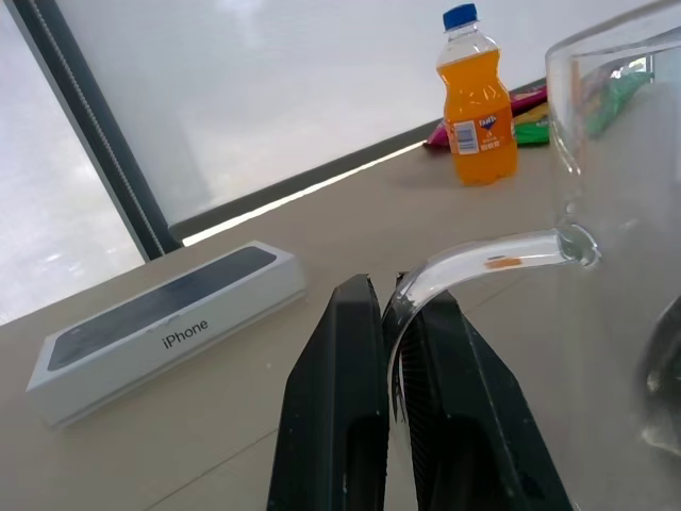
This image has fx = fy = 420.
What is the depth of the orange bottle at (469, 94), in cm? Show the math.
Real span ≈ 5.1 cm
Endpoints: (447, 98), (505, 89)
Span in the image = √((505 − 447)² + (98 − 89)²) = 59 px
Depth = focal length × real span ÷ span in the image = 420 × 5.1 ÷ 59 = 36.3 cm
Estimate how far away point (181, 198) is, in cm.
68.0
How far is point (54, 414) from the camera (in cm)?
24.0
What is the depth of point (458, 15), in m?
0.36
